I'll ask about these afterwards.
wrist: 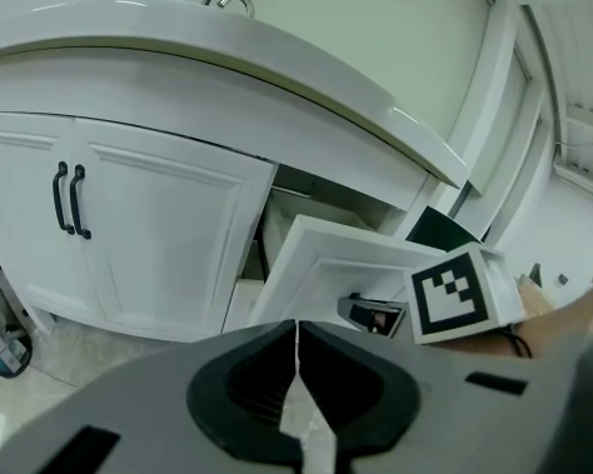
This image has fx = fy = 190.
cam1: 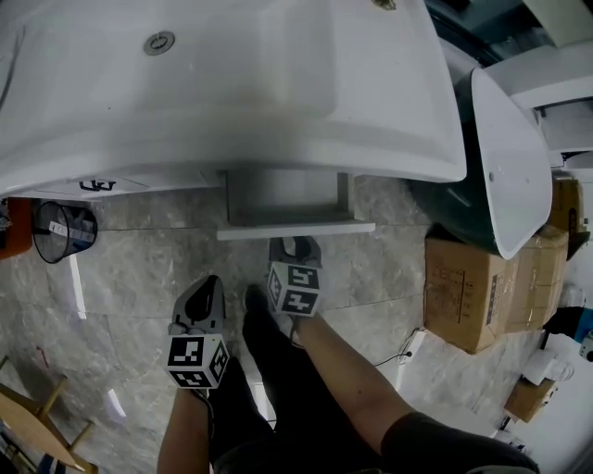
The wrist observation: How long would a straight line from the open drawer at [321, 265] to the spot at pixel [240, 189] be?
Just about 6.2 in.
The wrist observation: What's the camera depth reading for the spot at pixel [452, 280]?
Around 4.9 in.
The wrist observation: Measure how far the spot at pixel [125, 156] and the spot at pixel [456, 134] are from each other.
It's about 65.4 in.
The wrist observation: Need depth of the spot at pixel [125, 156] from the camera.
I'd estimate 7.3 in.
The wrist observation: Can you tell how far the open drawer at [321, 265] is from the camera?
Around 7.5 in.
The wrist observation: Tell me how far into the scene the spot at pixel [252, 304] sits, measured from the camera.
Roughly 15.9 in.
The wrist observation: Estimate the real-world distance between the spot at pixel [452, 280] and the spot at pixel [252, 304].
Roughly 14.7 in in a straight line.
